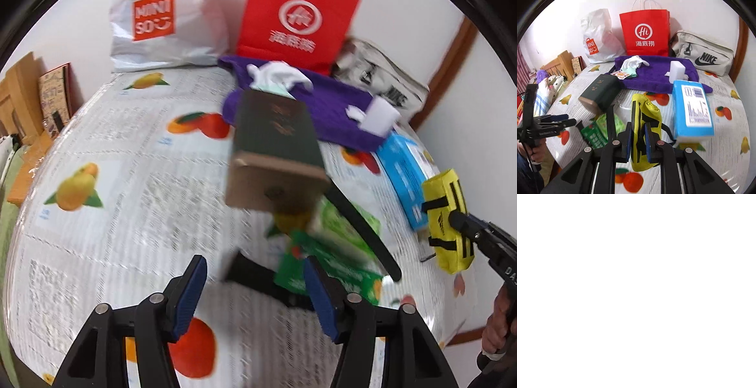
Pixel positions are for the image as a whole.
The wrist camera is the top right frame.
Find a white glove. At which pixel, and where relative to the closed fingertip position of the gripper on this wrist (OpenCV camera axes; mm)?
(635,62), offset (-15, -208, 244)

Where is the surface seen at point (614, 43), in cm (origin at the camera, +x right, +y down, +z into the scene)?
(-12.9, -30.9, 40.4)

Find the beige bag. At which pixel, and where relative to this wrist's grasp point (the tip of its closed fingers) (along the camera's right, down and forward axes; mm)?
(704, 52), offset (296, -259, 164)

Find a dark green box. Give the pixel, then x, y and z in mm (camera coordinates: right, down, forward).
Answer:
[600, 92], at (-100, -24, 232)

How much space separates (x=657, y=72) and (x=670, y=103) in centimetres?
15.6

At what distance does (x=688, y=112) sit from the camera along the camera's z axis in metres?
0.168

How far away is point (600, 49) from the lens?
39.5cm

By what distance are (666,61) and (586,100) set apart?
0.371 meters

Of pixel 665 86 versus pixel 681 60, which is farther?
pixel 681 60

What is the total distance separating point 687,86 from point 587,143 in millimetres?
304

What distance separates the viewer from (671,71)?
0.274 metres

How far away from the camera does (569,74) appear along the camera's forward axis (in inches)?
30.43

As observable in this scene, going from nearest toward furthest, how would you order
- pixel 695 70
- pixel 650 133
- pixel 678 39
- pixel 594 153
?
pixel 594 153, pixel 650 133, pixel 695 70, pixel 678 39

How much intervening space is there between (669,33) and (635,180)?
55.2 centimetres

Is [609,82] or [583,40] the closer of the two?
[609,82]

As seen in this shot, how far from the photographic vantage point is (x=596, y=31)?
1.045ft

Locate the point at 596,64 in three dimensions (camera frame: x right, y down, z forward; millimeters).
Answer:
(-267, -233, 502)

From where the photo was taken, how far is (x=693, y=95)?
0.192 metres

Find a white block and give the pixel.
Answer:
(676,71)

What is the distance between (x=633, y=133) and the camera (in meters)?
0.094

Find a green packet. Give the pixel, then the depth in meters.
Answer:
(600, 130), 0.201 meters

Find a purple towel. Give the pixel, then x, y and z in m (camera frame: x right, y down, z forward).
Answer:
(656,77), at (0.066, -0.089, 0.332)

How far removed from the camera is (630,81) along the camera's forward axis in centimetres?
28.6
